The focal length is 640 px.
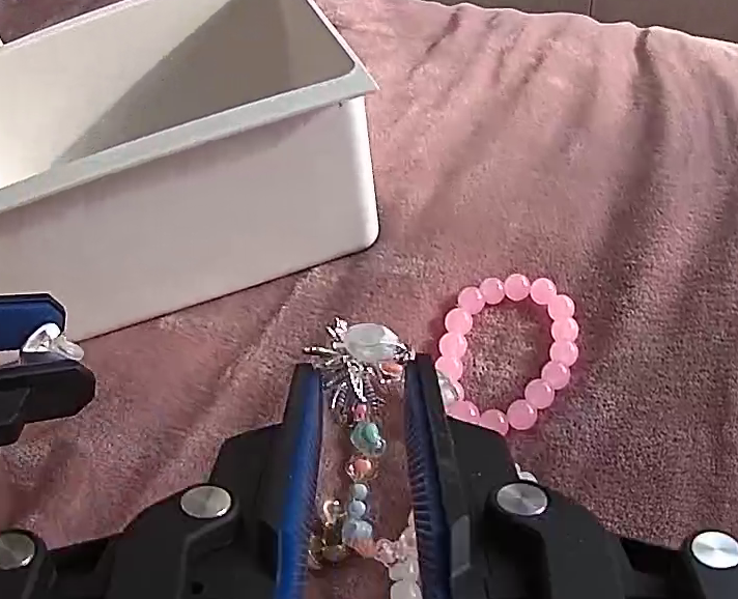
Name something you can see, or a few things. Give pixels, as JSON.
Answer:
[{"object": "silver sparkly brooch", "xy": [362, 357]}]

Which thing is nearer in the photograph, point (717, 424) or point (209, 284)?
point (717, 424)

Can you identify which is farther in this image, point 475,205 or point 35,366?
point 475,205

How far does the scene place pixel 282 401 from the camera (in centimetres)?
26.0

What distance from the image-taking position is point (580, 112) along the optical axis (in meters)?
0.36

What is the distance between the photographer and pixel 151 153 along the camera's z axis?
22.2 cm

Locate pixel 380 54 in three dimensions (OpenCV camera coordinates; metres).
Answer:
(0.009, -0.172, 0.427)

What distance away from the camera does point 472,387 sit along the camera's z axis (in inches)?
10.25

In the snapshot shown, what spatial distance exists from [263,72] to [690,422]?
0.32 metres

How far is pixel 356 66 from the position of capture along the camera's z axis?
9.53 inches

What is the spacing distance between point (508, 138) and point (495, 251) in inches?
3.26

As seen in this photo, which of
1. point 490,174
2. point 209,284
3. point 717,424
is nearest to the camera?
point 717,424

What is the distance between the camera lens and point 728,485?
20.0 centimetres

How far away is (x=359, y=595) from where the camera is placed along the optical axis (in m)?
0.21

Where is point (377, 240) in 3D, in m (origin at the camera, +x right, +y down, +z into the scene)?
(0.004, -0.029, 0.314)

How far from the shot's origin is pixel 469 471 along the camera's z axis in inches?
3.67

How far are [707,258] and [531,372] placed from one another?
0.340ft

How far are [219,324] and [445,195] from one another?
0.13 metres
